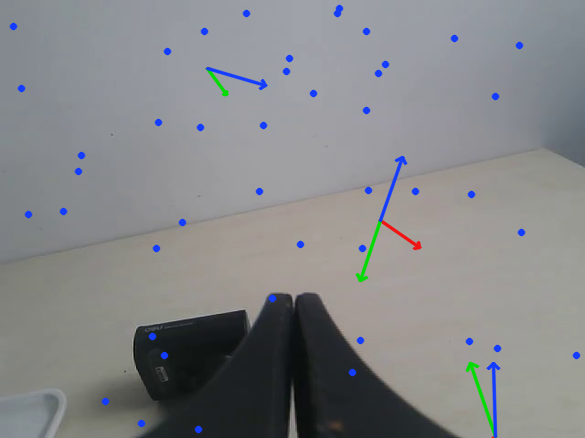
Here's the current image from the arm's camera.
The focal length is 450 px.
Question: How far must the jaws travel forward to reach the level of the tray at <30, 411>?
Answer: 21.6 cm

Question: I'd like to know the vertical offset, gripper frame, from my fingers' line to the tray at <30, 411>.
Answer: Down 24.6 cm

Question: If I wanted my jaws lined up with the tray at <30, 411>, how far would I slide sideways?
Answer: Left 23.2 cm

